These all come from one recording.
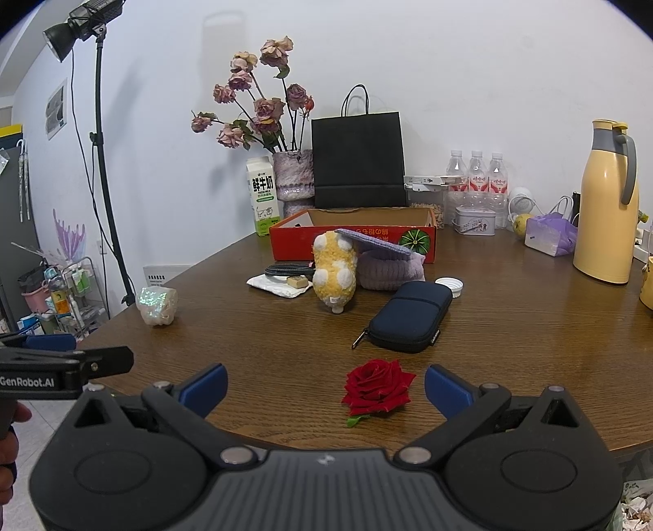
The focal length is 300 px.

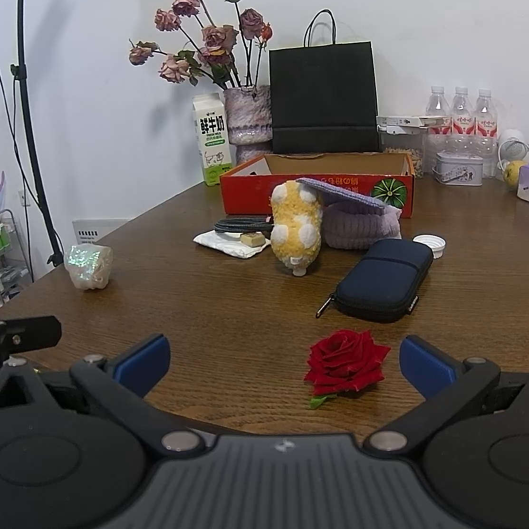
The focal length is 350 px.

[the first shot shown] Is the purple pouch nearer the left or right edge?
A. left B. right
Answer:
B
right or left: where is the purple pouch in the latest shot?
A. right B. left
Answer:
A
